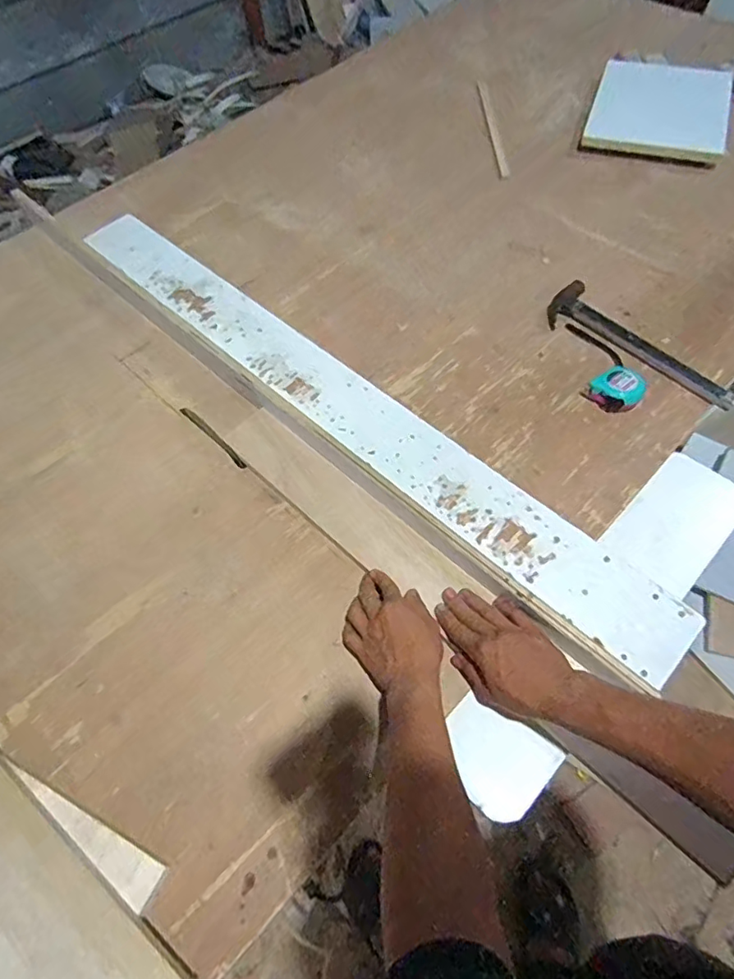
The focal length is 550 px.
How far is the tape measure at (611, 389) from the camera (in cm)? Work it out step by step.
Edges: (595, 377), (636, 406)
Real size ≈ 7.4 cm
Size in pixels = √((636 - 595)² + (406 - 377)²) = 50 px
Distance from the camera = focal length × real size / size in pixels = 550 × 7.4 / 50 = 81.4 cm
